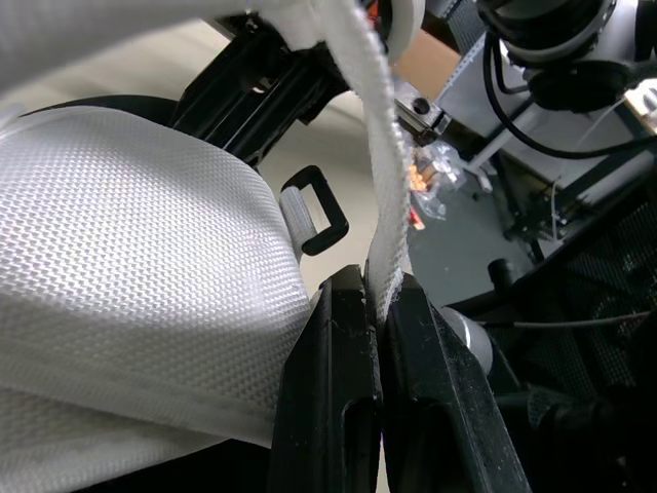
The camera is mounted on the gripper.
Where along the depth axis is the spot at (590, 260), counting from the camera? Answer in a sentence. Along the camera's viewing axis, the spot at (590, 260) is 53.3 cm out.
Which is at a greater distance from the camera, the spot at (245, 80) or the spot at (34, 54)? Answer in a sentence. Comparing how far the spot at (245, 80) and the spot at (34, 54) are from the camera, the farther is the spot at (245, 80).
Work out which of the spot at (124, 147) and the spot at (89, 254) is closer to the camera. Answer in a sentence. Weighing the spot at (124, 147) against the spot at (89, 254) for camera distance, the nearer is the spot at (89, 254).
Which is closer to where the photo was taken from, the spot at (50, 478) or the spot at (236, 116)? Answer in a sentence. From the camera's viewpoint, the closer of the spot at (50, 478) and the spot at (236, 116) is the spot at (50, 478).
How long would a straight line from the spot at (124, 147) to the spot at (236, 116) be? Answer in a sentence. From the spot at (124, 147) to the spot at (236, 116) it is 4.5 cm.
